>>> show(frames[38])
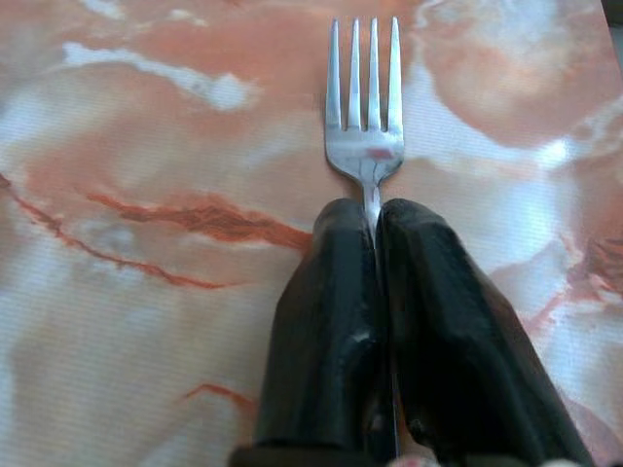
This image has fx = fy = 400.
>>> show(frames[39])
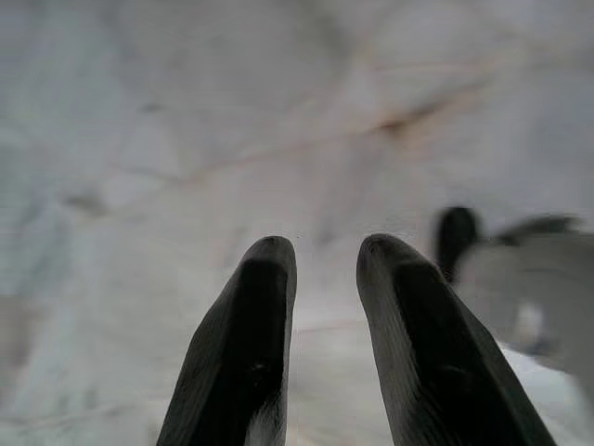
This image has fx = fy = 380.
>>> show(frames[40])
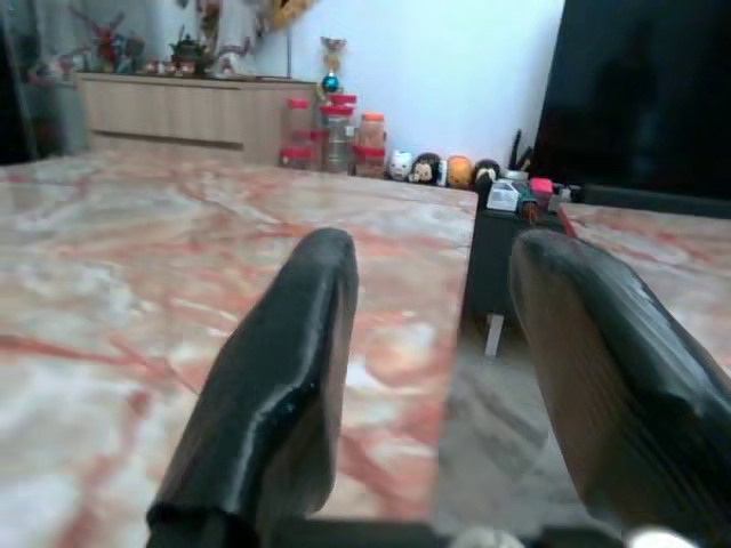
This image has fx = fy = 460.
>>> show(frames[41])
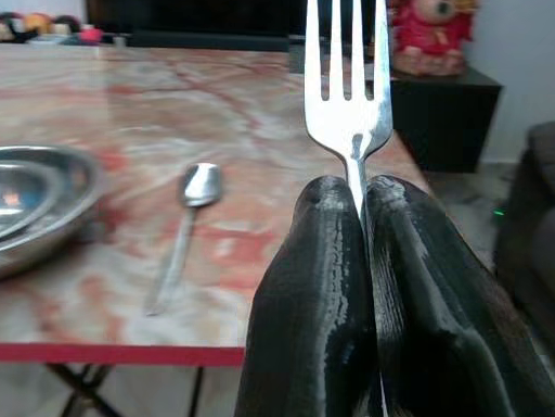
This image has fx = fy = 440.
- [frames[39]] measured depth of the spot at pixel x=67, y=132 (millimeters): 852
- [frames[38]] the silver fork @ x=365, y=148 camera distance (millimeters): 123
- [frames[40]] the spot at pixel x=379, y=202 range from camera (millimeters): 775
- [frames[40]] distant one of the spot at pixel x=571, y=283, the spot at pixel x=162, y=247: spot at pixel x=162, y=247
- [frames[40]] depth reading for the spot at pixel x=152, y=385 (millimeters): 300
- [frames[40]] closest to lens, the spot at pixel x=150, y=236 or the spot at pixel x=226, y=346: spot at pixel x=226, y=346
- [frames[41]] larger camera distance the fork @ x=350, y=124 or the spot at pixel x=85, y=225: spot at pixel x=85, y=225
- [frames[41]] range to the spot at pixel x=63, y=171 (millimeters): 343
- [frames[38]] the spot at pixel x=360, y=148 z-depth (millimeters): 123
